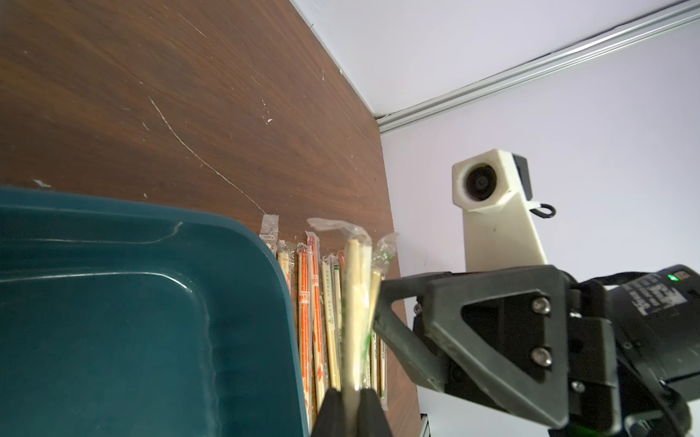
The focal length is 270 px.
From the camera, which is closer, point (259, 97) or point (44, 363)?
point (44, 363)

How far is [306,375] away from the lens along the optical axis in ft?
0.846

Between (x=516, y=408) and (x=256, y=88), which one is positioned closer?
(x=516, y=408)

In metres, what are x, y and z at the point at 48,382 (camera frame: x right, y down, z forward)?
(-0.128, 0.065, 0.110)

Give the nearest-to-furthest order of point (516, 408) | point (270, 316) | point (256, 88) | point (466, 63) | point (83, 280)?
1. point (516, 408)
2. point (83, 280)
3. point (270, 316)
4. point (256, 88)
5. point (466, 63)

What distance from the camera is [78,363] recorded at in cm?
11.9

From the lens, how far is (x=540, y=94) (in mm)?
623

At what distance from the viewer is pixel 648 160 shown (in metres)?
0.538

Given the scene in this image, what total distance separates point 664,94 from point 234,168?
30.84 inches

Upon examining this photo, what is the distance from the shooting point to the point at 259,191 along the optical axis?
0.844 ft

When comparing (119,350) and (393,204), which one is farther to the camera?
(393,204)

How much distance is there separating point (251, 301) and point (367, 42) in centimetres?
49.8

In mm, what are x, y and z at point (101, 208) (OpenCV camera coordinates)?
(-82, -3, 89)

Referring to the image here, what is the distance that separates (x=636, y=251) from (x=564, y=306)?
0.596 metres

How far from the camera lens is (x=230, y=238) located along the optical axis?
146mm

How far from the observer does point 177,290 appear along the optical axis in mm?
165

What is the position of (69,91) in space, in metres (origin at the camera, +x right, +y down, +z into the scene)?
(-0.146, -0.062, 0.144)

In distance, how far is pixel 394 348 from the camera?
128mm

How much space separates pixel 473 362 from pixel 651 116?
732 millimetres

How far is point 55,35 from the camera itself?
145mm

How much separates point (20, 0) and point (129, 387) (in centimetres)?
18.4

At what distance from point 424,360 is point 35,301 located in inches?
6.97

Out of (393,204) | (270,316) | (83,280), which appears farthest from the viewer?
(393,204)
